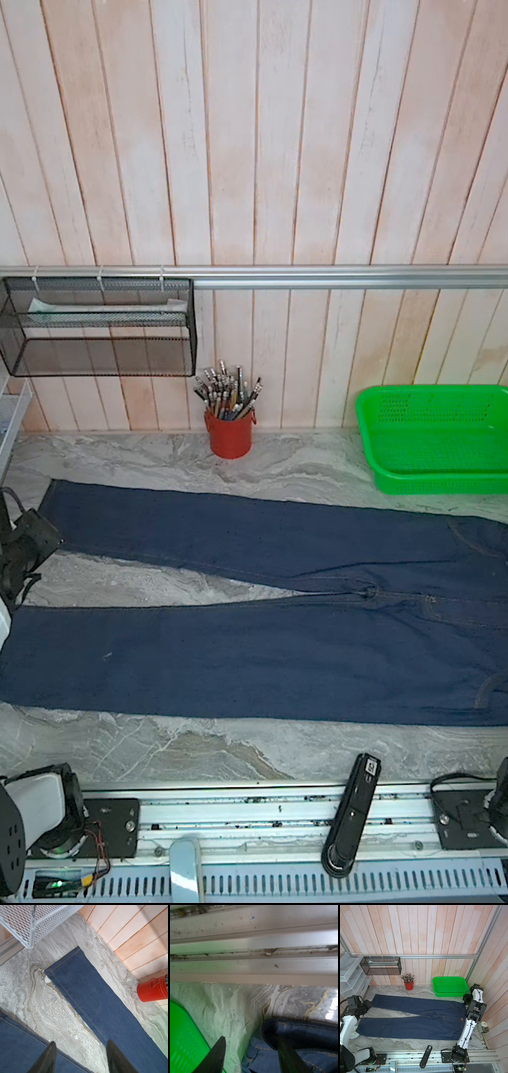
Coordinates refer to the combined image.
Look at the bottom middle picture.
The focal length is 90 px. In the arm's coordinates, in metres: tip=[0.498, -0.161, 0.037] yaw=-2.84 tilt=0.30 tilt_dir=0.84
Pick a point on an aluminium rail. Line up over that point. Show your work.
Aluminium rail: at (253, 948)
Spot straight below the gripper: (253, 1022)
Gap right in the picture: about -0.006 m
Gap up in the picture: about 0.074 m
Picture right, in the arm's axes = (cos(yaw), sin(yaw)) = (cos(-2.84), sin(-2.84)) = (-0.955, -0.297)
Picture up, in the arm's axes = (-sin(yaw), cos(yaw)) = (0.297, -0.955)
Move = gap right * picture right + gap up * picture up = -0.006 * (-0.955, -0.297) + 0.074 * (0.297, -0.955) = (0.028, -0.069) m
Goal = tip + move = (0.498, -0.161) + (0.028, -0.069) = (0.526, -0.230) m
Length of the move = sqrt(0.028^2 + (-0.069)^2) = 0.074 m
Already lined up (within 0.02 m)? 0.074 >= 0.02, so no
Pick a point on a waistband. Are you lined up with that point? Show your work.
Waistband: at (326, 1040)
Spot straight below the gripper: (253, 1022)
Gap right in the picture: about 0.072 m
Gap up in the picture: about 0.006 m, after correcting for the viewing angle (in raw pixels, the point is below the landing spot)
Picture right, in the arm's axes = (cos(yaw), sin(yaw)) = (cos(-2.84), sin(-2.84)) = (-0.955, -0.297)
Picture up, in the arm's axes = (-sin(yaw), cos(yaw)) = (0.297, -0.955)
Move = gap right * picture right + gap up * picture up = 0.072 * (-0.955, -0.297) + 0.006 * (0.297, -0.955) = (-0.067, -0.027) m
Goal = tip + move = (0.498, -0.161) + (-0.067, -0.027) = (0.431, -0.188) m
Length of the move = sqrt((-0.067)^2 + (-0.027)^2) = 0.072 m
Lined up (within 0.02 m)? 0.072 >= 0.02, so no
